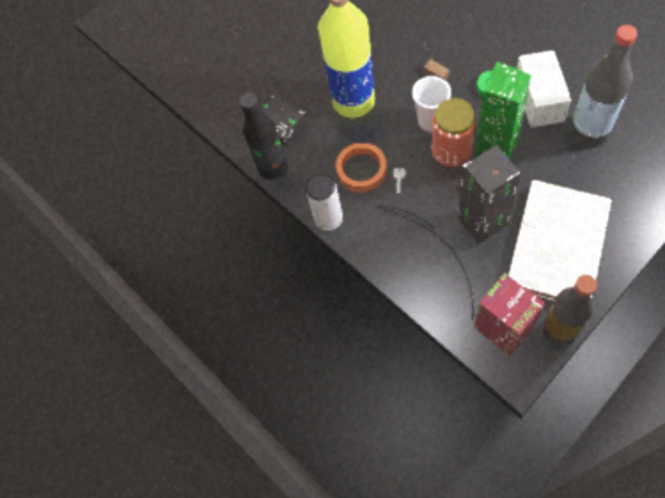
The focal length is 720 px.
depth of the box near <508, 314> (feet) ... 3.7
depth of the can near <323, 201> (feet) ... 4.1
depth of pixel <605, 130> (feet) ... 4.3
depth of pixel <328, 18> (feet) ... 4.0
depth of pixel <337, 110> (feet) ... 4.8
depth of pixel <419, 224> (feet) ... 4.4
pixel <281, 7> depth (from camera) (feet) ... 5.2
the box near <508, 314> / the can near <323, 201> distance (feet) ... 1.2
